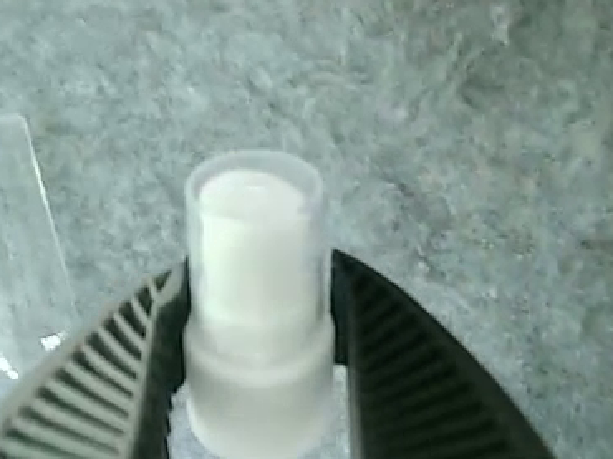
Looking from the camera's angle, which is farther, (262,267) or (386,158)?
(386,158)

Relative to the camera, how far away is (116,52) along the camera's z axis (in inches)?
11.19

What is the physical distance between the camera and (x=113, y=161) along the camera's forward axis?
28.7 centimetres

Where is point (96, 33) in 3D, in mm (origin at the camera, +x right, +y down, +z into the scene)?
(-81, -76, 286)

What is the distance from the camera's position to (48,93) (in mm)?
292

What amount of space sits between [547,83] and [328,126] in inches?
3.01

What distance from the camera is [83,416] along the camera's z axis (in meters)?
0.10

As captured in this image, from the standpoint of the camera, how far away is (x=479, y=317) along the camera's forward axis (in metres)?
0.27

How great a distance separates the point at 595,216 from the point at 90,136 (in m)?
0.19

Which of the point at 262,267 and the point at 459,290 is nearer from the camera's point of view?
the point at 262,267

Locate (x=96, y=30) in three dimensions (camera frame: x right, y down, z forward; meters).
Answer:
(-0.081, -0.077, 0.286)

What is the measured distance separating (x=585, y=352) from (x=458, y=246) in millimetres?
56

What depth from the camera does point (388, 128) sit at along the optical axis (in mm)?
265

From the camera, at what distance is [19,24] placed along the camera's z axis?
0.29 metres

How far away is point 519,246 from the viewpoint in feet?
0.86

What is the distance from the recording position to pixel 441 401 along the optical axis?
100mm

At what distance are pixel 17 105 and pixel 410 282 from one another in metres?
0.17

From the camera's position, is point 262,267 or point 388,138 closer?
point 262,267

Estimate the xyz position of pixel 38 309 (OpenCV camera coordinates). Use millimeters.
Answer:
(-106, 31, 296)
